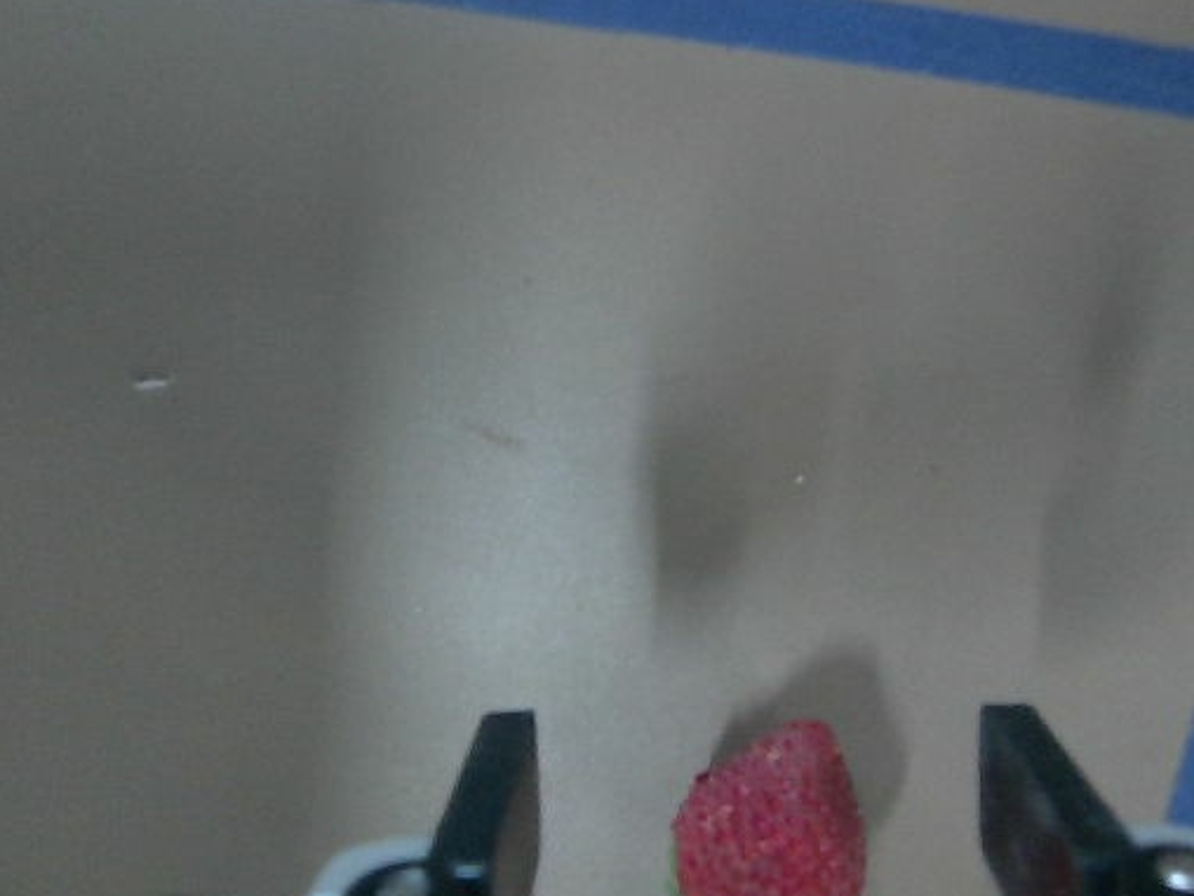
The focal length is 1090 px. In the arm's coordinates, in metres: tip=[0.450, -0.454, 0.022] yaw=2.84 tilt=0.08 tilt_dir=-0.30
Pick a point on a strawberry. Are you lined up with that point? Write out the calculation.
Strawberry: pixel (767, 826)
Going straight down, the gripper lands at: (758, 689)
Error right in the image ≈ 0.001 m
Error up in the image ≈ -0.016 m
Image right, in the arm's axes = (cos(yaw), sin(yaw)) = (cos(2.84), sin(2.84)) = (-0.955, 0.297)
Image up, in the arm's axes = (-sin(yaw), cos(yaw)) = (-0.297, -0.955)
Move = error right * image right + error up * image up = 0.001 * (-0.955, 0.297) + (-0.016) * (-0.297, -0.955) = (0.004, 0.016) m
Target = tip + move = (0.450, -0.454) + (0.004, 0.016) = (0.454, -0.438) m
Distance to move = sqrt(0.004^2 + 0.016^2) = 0.016 m
Lined up (within 0.02 m)? 0.016 < 0.02, so yes
